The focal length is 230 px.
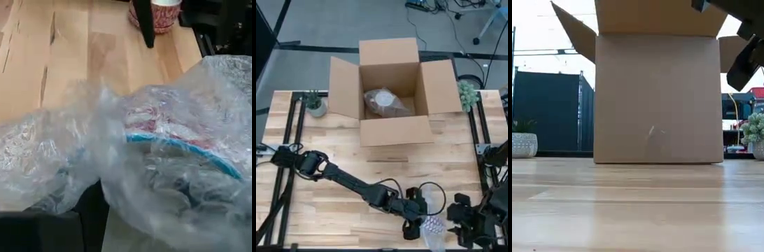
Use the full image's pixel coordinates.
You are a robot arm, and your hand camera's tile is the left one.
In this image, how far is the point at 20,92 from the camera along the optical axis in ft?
0.718

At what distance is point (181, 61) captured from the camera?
0.942 ft

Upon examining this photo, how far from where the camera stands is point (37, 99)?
219 mm

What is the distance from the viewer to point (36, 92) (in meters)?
0.222

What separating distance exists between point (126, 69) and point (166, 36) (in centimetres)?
9.0

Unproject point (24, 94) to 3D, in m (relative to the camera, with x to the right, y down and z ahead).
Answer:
(-0.098, -0.031, 0.219)

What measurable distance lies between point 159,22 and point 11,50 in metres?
0.181

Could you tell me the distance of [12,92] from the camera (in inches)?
8.54

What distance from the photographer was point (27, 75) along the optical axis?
0.231 meters

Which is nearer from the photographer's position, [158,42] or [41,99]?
[41,99]

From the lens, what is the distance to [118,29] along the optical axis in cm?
29.5

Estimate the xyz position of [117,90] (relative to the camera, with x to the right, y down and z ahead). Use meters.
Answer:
(-0.009, -0.038, 0.244)

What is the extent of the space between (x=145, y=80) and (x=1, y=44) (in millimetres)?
164

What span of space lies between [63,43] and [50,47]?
1.7 centimetres

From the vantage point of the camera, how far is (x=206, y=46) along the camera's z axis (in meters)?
0.313
